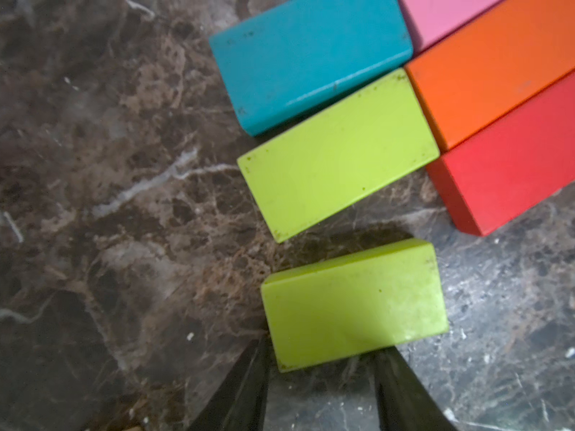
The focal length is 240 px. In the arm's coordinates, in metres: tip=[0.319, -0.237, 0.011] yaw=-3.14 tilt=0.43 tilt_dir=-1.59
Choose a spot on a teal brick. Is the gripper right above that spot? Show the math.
Teal brick: at (311, 60)
Spot straight below the gripper: (320, 351)
Error right in the picture ≈ -0.003 m
Error up in the picture ≈ 0.097 m
Picture right, in the arm's axes = (cos(yaw), sin(yaw)) = (cos(-3.14), sin(-3.14)) = (-1.000, -0.002)
Picture up, in the arm's axes = (-sin(yaw), cos(yaw)) = (0.002, -1.000)
Move = error right × picture right + error up × picture up = -0.003 × (-1.000, -0.002) + 0.097 × (0.002, -1.000) = (0.003, -0.097) m
New position = tip + move = (0.319, -0.237) + (0.003, -0.097) = (0.322, -0.334) m
Distance to move = √(0.003² + (-0.097)²) = 0.097 m
Lined up (within 0.02 m)? 0.097 ≥ 0.02, so no
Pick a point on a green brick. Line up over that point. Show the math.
Green brick: at (352, 302)
Spot straight below the gripper: (320, 351)
Error right in the picture ≈ 0.011 m
Error up in the picture ≈ 0.023 m
Picture right, in the arm's axes = (cos(yaw), sin(yaw)) = (cos(-3.14), sin(-3.14)) = (-1.000, -0.002)
Picture up, in the arm's axes = (-sin(yaw), cos(yaw)) = (0.002, -1.000)
Move = error right × picture right + error up × picture up = 0.011 × (-1.000, -0.002) + 0.023 × (0.002, -1.000) = (-0.011, -0.023) m
New position = tip + move = (0.319, -0.237) + (-0.011, -0.023) = (0.308, -0.260) m
Distance to move = √((-0.011)² + (-0.023)²) = 0.025 m
Lined up to begin with (within 0.02 m)? 0.025 ≥ 0.02, so no
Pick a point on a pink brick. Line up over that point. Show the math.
Pink brick: at (440, 15)
Spot straight below the gripper: (320, 351)
Error right in the picture ≈ 0.038 m
Error up in the picture ≈ 0.110 m
Picture right, in the arm's axes = (cos(yaw), sin(yaw)) = (cos(-3.14), sin(-3.14)) = (-1.000, -0.002)
Picture up, in the arm's axes = (-sin(yaw), cos(yaw)) = (0.002, -1.000)
Move = error right × picture right + error up × picture up = 0.038 × (-1.000, -0.002) + 0.110 × (0.002, -1.000) = (-0.038, -0.110) m
New position = tip + move = (0.319, -0.237) + (-0.038, -0.110) = (0.281, -0.347) m
Distance to move = √((-0.038)² + (-0.110)²) = 0.116 m
Lined up to begin with (within 0.02 m)? 0.116 ≥ 0.02, so no
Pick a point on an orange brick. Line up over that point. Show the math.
Orange brick: at (505, 67)
Spot straight below the gripper: (320, 351)
Error right in the picture ≈ 0.059 m
Error up in the picture ≈ 0.095 m
Picture right, in the arm's axes = (cos(yaw), sin(yaw)) = (cos(-3.14), sin(-3.14)) = (-1.000, -0.002)
Picture up, in the arm's axes = (-sin(yaw), cos(yaw)) = (0.002, -1.000)
Move = error right × picture right + error up × picture up = 0.059 × (-1.000, -0.002) + 0.095 × (0.002, -1.000) = (-0.059, -0.095) m
New position = tip + move = (0.319, -0.237) + (-0.059, -0.095) = (0.260, -0.332) m
Distance to move = √((-0.059)² + (-0.095)²) = 0.112 m
Lined up to begin with (within 0.02 m)? 0.112 ≥ 0.02, so no
